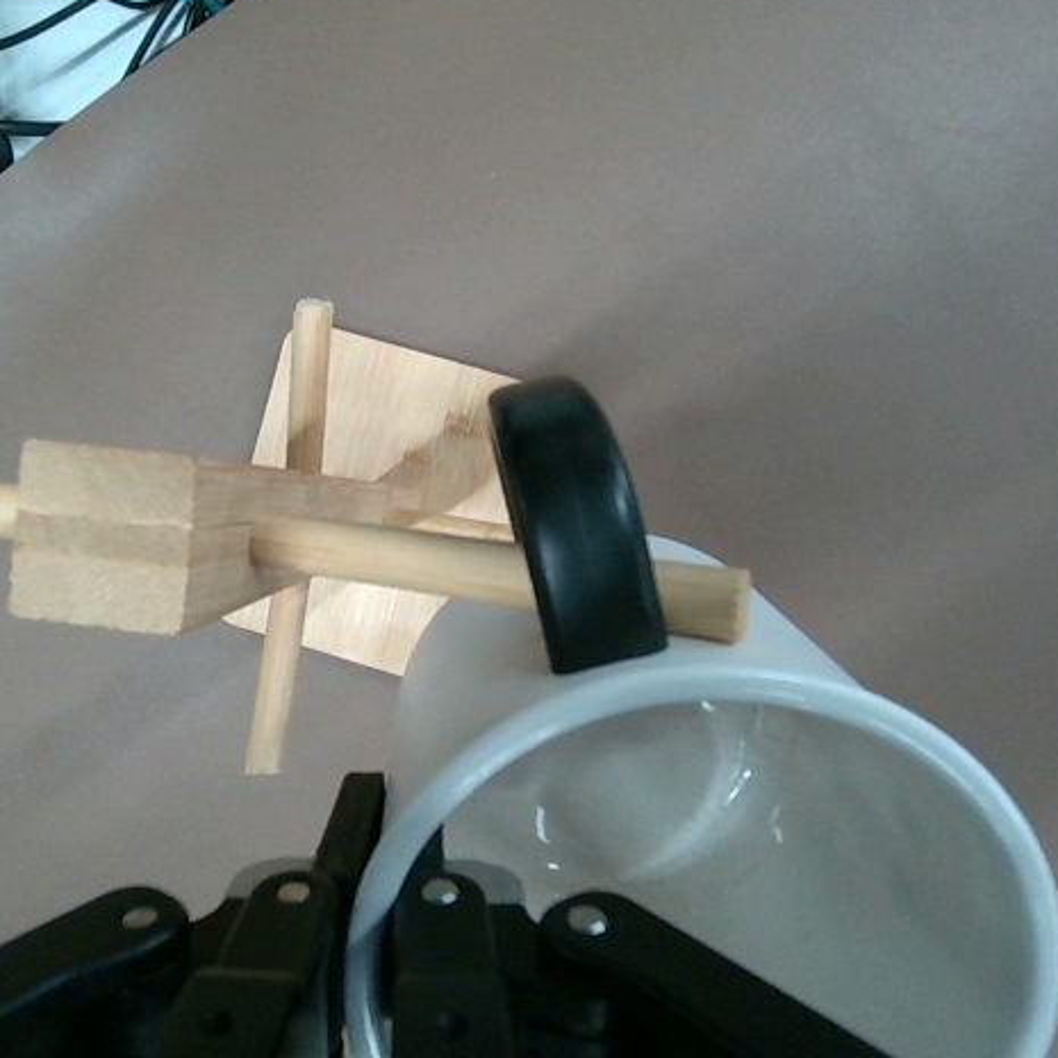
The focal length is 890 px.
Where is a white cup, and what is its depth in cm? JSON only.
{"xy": [726, 786], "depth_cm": 20.0}
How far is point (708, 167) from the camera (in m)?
0.439
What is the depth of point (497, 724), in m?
0.120
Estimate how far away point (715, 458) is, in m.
0.447
